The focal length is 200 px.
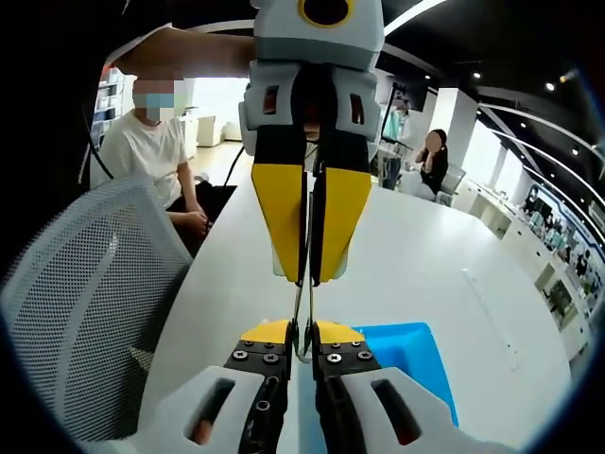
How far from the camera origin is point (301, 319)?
0.753 feet

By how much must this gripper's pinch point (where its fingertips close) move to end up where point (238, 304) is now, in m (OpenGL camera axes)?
(-0.088, -0.029, -0.103)

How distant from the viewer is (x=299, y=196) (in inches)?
2.93

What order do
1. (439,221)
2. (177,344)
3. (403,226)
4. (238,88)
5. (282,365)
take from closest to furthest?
1. (282,365)
2. (177,344)
3. (403,226)
4. (439,221)
5. (238,88)

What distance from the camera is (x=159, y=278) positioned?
212 mm

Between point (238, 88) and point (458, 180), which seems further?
point (238, 88)

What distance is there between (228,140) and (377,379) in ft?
15.874

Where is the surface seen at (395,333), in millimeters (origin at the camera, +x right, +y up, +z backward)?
(97, -111, -181)

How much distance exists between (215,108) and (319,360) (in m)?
4.666

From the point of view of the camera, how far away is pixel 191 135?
2.651m

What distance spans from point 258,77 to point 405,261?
390 mm

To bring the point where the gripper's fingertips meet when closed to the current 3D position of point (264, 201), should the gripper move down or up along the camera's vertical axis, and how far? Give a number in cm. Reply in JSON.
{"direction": "up", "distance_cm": 7.3}

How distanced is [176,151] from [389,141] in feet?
5.700

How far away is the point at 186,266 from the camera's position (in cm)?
26.5

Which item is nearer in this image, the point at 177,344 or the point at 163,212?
the point at 177,344

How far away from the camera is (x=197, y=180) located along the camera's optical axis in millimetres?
891

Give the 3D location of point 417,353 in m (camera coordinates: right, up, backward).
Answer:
(0.131, -0.144, -0.176)

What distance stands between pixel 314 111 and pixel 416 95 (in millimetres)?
1876

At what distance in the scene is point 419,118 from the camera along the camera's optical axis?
3.132 metres

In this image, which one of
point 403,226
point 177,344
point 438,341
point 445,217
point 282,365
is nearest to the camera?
point 282,365

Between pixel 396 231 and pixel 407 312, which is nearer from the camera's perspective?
pixel 407 312

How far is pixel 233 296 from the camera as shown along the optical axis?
23.6 cm

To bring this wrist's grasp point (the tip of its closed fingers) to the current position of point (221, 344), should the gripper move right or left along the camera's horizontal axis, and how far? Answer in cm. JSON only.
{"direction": "left", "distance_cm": 9.5}

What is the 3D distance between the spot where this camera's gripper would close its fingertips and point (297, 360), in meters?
0.096

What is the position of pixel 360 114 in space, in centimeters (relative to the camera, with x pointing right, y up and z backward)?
(2.9, 6.1, -9.0)

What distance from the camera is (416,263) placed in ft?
1.210

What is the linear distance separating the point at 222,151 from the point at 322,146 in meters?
3.837
